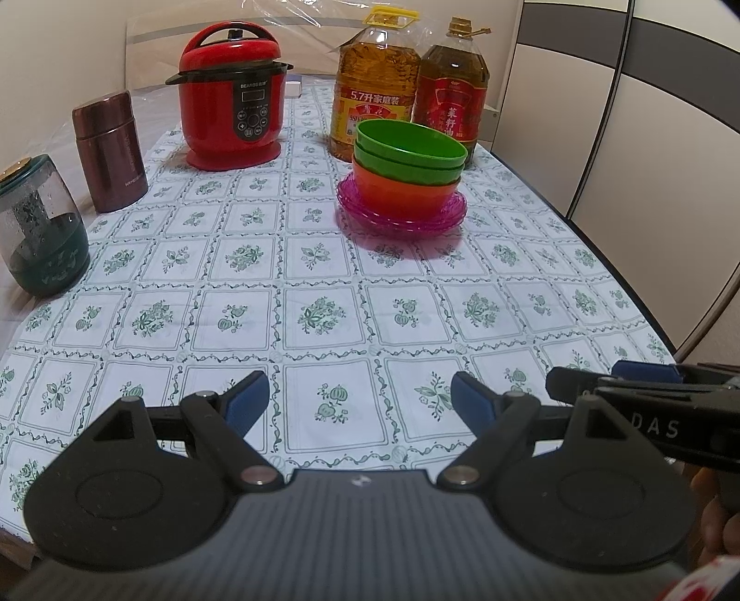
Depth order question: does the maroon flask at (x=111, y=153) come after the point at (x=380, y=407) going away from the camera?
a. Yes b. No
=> a. Yes
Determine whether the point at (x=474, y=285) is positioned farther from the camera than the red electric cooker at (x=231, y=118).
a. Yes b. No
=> b. No
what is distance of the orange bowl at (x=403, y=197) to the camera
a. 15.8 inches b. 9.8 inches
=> a. 15.8 inches
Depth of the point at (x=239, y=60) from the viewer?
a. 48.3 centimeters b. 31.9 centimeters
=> a. 48.3 centimeters
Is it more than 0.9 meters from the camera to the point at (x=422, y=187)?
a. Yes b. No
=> b. No
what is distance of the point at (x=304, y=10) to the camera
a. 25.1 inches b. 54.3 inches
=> b. 54.3 inches
